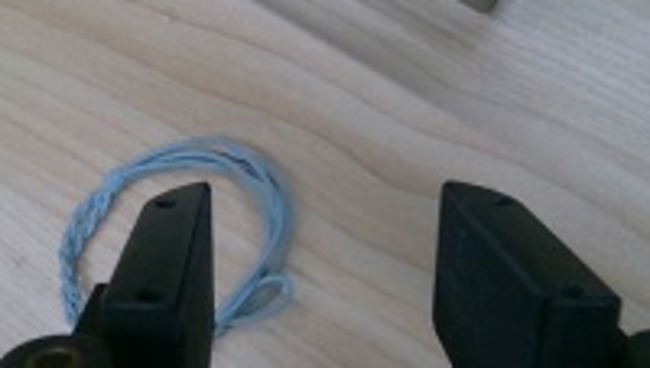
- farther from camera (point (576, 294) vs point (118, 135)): point (118, 135)
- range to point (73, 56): 18.1 centimetres
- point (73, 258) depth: 17.4 centimetres
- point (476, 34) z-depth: 17.5 centimetres
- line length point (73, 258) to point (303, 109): 6.9 centimetres
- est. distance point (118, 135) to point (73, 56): 2.5 centimetres
